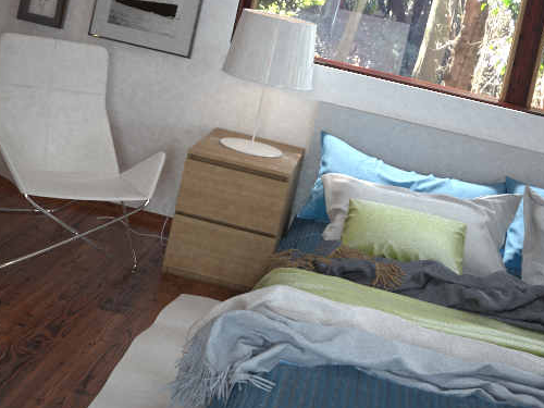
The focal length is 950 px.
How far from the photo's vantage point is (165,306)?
12.2 feet

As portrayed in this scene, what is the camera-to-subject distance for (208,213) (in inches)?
155

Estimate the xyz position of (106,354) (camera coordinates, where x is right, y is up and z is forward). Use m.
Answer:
(-0.52, -0.46, 3.22)

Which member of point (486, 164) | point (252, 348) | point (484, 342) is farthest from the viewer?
point (486, 164)

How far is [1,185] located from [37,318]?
1.50 metres

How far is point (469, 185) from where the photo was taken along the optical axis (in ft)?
13.8

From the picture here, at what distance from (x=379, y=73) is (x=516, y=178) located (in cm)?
79

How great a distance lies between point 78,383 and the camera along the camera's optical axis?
3.00 meters

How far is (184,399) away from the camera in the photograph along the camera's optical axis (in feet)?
9.02

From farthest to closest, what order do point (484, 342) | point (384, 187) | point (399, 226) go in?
1. point (384, 187)
2. point (399, 226)
3. point (484, 342)

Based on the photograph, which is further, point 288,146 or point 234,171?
point 288,146

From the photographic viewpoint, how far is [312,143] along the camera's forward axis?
444cm

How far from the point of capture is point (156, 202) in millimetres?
4636

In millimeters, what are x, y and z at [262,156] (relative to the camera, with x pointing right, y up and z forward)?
(-39, 201, 4073)

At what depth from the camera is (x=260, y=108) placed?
4151 mm

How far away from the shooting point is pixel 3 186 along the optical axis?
4694 millimetres

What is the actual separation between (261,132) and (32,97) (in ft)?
3.50

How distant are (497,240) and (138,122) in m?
1.74

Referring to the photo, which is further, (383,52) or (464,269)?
(383,52)

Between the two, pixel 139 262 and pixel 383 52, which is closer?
pixel 139 262

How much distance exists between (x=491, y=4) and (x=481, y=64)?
0.29 meters

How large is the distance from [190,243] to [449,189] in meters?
1.12

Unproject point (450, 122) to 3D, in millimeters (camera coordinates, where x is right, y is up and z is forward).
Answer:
(821, 367, 4369)
